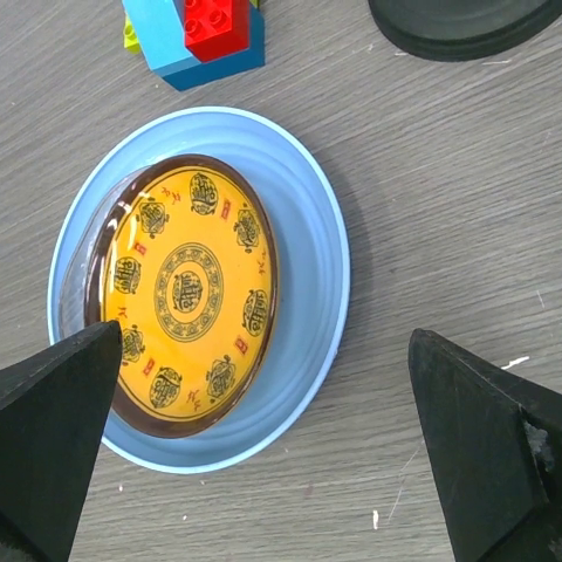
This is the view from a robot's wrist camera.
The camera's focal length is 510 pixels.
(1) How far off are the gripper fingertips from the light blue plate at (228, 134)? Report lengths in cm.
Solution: 16.4
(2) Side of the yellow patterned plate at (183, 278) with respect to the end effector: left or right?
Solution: left
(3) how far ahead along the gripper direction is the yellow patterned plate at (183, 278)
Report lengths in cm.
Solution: 10.0
